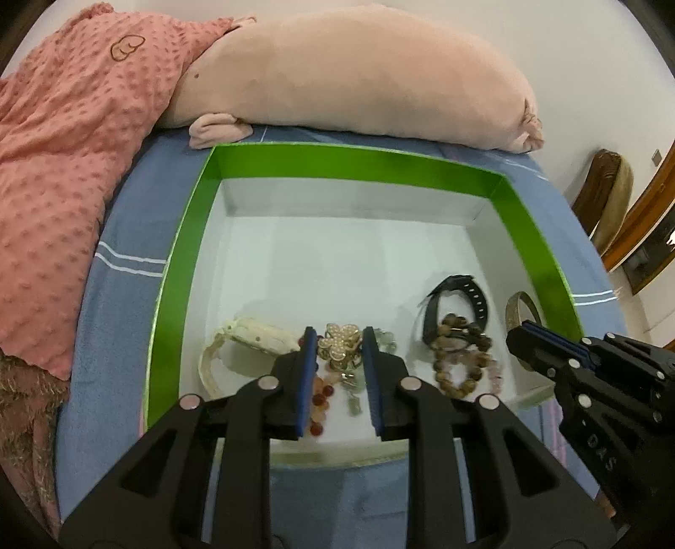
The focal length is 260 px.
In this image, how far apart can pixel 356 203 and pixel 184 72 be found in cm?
32.0

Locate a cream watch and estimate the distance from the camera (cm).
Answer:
(253, 338), 13.0 cm

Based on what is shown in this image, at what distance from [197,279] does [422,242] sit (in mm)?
197

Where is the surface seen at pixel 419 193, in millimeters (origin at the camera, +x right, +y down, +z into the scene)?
(77, -71, 230)

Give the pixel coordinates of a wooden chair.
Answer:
[608,190]

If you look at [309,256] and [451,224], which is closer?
[309,256]

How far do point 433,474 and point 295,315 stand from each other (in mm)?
152

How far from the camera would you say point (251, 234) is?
217mm

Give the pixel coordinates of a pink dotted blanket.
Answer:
[63,169]

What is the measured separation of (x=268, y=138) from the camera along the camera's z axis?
309 millimetres

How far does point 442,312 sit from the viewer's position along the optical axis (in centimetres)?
20.3

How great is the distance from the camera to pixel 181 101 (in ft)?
0.83

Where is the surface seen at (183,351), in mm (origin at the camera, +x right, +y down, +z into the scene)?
(-86, 46, 122)

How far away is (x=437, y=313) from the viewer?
17.4 cm

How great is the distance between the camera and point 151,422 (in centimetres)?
7.4

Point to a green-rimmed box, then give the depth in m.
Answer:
(186,237), 0.134 m

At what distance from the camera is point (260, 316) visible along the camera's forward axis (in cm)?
18.0

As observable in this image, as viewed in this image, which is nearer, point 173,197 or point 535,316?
point 535,316

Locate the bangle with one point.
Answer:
(521, 306)

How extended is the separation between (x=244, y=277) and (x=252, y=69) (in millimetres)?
269

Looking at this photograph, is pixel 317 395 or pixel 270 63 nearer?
pixel 317 395

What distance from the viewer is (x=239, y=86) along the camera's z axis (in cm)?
25.6

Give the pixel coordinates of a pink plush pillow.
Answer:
[359, 80]
